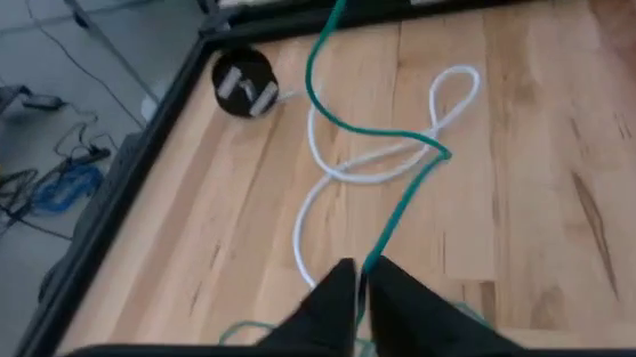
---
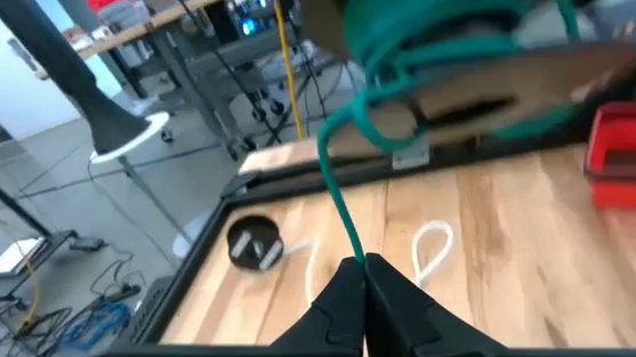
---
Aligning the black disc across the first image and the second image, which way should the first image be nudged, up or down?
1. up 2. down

2

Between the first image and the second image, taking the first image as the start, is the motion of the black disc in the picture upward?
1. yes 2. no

2

